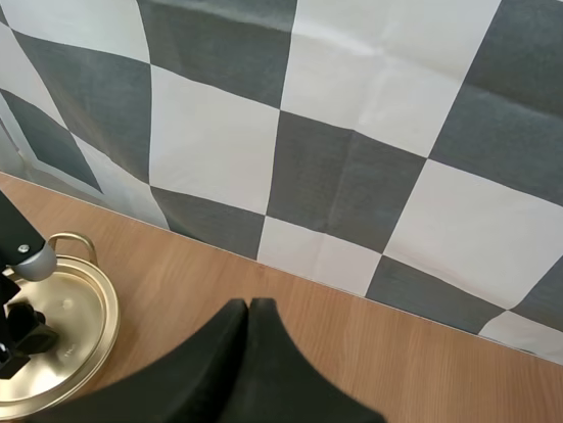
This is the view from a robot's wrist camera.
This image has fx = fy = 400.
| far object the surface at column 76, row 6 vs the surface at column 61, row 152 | the surface at column 61, row 152 |
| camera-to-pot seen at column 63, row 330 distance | 42 centimeters |
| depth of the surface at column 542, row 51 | 27 centimeters |
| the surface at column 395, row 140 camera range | 37 centimeters |
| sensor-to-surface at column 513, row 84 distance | 29 centimeters |
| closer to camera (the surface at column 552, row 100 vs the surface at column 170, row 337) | the surface at column 552, row 100 |
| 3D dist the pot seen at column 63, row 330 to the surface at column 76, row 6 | 33 centimeters |
